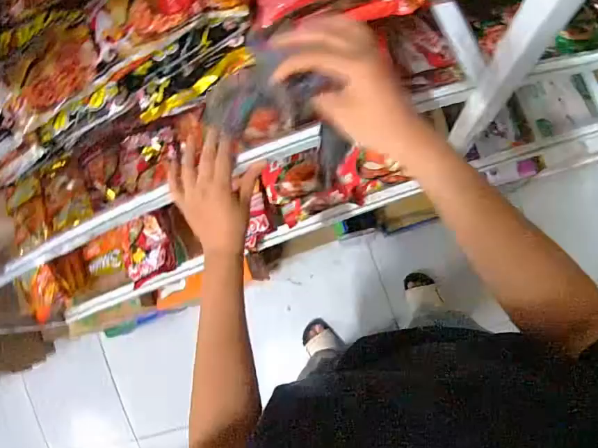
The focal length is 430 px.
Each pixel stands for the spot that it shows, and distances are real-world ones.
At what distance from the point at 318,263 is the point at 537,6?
1.066m

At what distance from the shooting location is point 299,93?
0.299m

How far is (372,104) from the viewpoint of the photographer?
0.294 metres

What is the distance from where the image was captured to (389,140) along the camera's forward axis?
301mm

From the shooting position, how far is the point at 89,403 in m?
1.339

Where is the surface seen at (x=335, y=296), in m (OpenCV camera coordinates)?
(0.107, 0.215, 1.250)

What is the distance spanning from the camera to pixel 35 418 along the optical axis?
1352mm

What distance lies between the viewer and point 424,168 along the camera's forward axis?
29.9cm

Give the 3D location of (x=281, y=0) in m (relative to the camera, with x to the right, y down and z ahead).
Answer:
(-0.024, -0.207, 0.360)

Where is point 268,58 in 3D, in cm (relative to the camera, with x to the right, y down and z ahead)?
(-2.5, -11.8, 29.1)

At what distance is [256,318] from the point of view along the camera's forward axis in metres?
1.301

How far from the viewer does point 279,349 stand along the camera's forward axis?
4.187ft

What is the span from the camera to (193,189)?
1.412ft
